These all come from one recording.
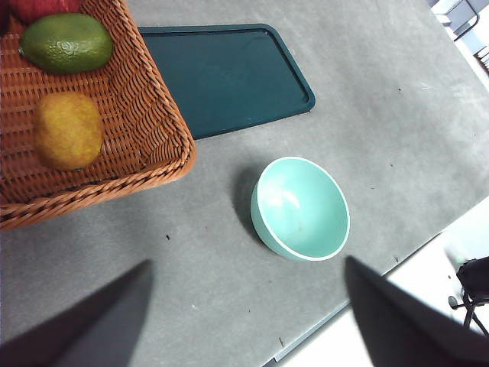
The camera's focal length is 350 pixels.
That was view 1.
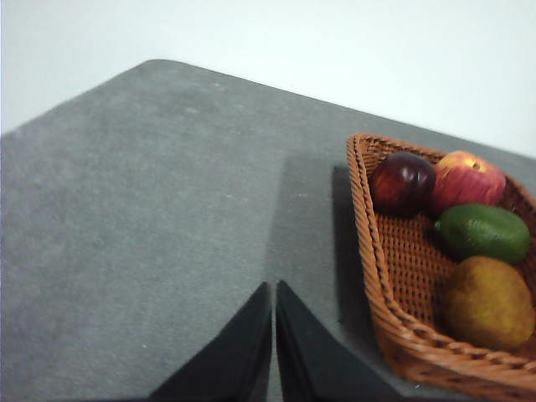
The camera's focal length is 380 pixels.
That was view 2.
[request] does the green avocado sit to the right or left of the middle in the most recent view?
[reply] right
